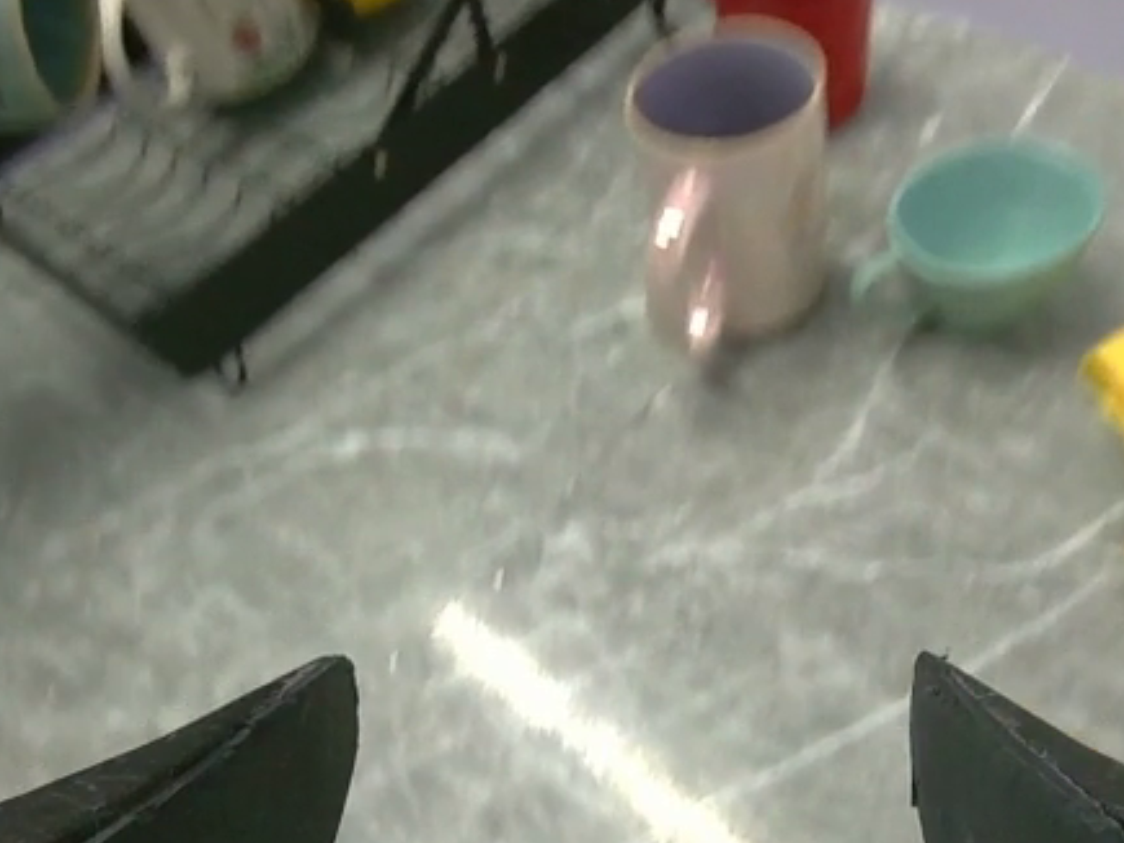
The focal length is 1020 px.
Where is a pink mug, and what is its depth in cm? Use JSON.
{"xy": [727, 102], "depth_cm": 47.0}
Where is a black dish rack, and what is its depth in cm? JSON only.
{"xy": [187, 223], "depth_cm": 61.8}
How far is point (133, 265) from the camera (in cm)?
60.3
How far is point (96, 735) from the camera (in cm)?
45.5
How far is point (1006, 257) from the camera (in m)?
0.500
